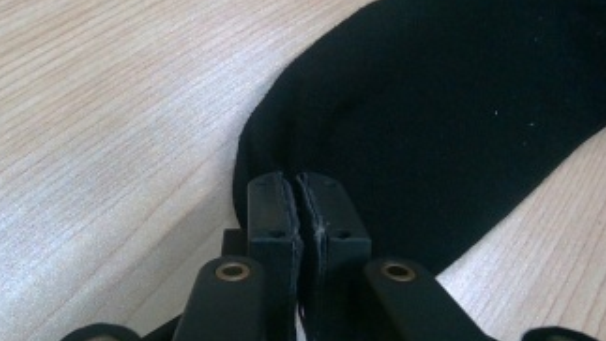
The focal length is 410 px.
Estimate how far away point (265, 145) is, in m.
0.11
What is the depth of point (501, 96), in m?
0.14
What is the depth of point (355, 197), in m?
0.11
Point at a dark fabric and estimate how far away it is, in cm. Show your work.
Position in the image: (445, 96)
Endpoints: (368, 6), (526, 193)
Apparent size = √((526 - 368)² + (193 - 6)²) = 245 px
Real size ≈ 8.7 cm
Depth = focal length · real size / apparent size = 410 · 8.7 / 245 = 14.6 cm
